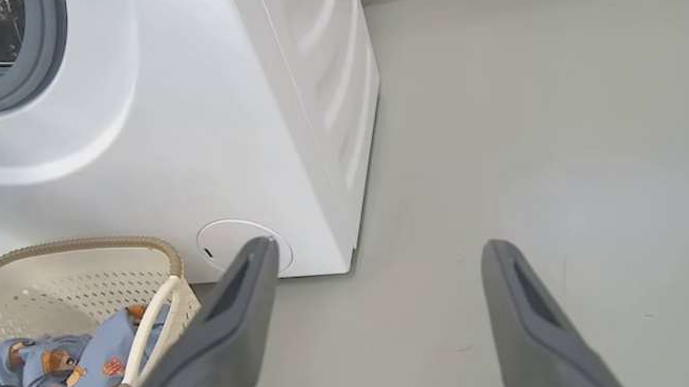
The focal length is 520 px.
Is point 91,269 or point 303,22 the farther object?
point 91,269

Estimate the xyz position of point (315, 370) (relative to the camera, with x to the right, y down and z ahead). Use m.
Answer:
(-0.028, 0.179, 0.530)

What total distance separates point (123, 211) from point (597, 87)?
2.077 ft

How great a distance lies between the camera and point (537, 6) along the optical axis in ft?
3.003

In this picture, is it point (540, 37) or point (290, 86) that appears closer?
point (290, 86)

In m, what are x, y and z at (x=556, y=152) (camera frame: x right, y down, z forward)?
(0.271, -0.052, 0.646)

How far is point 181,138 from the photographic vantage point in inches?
18.36

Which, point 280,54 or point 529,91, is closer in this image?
point 280,54

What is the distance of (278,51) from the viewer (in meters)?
0.439

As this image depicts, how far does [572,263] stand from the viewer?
20.76 inches

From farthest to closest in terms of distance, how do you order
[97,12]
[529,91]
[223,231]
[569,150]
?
[529,91]
[569,150]
[223,231]
[97,12]

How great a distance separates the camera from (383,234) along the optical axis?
0.632 m

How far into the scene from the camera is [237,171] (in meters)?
0.486

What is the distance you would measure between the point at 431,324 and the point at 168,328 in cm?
25.0

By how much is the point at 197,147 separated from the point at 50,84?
0.144 meters

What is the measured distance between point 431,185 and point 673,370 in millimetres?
334

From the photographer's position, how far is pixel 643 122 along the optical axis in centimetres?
63.8

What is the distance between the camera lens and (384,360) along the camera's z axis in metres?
0.515

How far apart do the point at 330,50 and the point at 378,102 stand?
0.261 metres

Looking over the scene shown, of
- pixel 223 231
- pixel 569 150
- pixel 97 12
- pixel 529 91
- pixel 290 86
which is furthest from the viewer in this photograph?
pixel 529 91

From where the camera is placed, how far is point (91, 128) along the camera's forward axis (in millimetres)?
489

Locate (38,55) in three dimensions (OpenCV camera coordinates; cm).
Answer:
(-26.2, -11.9, 44.2)

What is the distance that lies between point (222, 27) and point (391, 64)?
1.881 ft
